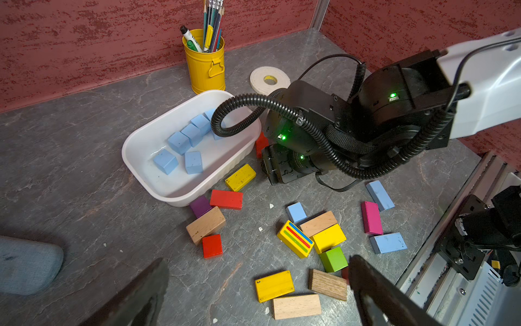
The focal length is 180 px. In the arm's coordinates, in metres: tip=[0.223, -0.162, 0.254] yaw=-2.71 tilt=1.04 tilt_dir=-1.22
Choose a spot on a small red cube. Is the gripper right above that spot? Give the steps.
Small red cube: pixel (212, 245)
Going straight down, the gripper lands at: (239, 279)
Error right in the picture ≈ -0.047 m
Error up in the picture ≈ 0.044 m
Picture right, in the arm's axes = (cos(yaw), sin(yaw)) = (cos(-2.71), sin(-2.71)) = (-0.908, -0.418)
Picture up, in the arm's axes = (-sin(yaw), cos(yaw)) = (0.418, -0.908)
Move = error right × picture right + error up × picture up = -0.047 × (-0.908, -0.418) + 0.044 × (0.418, -0.908) = (0.061, -0.020) m
Target = tip + move = (0.223, -0.162) + (0.061, -0.020) = (0.284, -0.182) m
Distance to move = √(0.061² + (-0.020)²) = 0.064 m
Lined up (within 0.02 m)? 0.064 ≥ 0.02, so no
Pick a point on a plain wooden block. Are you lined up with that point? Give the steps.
Plain wooden block: pixel (206, 225)
Going straight down, the gripper lands at: (239, 279)
Error right in the picture ≈ -0.061 m
Error up in the picture ≈ 0.073 m
Picture right, in the arm's axes = (cos(yaw), sin(yaw)) = (cos(-2.71), sin(-2.71)) = (-0.908, -0.418)
Picture up, in the arm's axes = (-sin(yaw), cos(yaw)) = (0.418, -0.908)
Move = error right × picture right + error up × picture up = -0.061 × (-0.908, -0.418) + 0.073 × (0.418, -0.908) = (0.086, -0.041) m
Target = tip + move = (0.223, -0.162) + (0.086, -0.041) = (0.309, -0.203) m
Distance to move = √(0.086² + (-0.041)²) = 0.095 m
Lined up (within 0.02 m)? 0.095 ≥ 0.02, so no
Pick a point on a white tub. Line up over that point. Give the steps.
White tub: pixel (147, 147)
Going straight down, the gripper lands at: (239, 279)
Error right in the picture ≈ -0.196 m
Error up in the picture ≈ 0.211 m
Picture right, in the arm's axes = (cos(yaw), sin(yaw)) = (cos(-2.71), sin(-2.71)) = (-0.908, -0.418)
Picture up, in the arm's axes = (-sin(yaw), cos(yaw)) = (0.418, -0.908)
Move = error right × picture right + error up × picture up = -0.196 × (-0.908, -0.418) + 0.211 × (0.418, -0.908) = (0.266, -0.110) m
Target = tip + move = (0.223, -0.162) + (0.266, -0.110) = (0.489, -0.272) m
Distance to move = √(0.266² + (-0.110)²) = 0.288 m
Lined up before the move (within 0.02 m)? 0.288 ≥ 0.02, so no
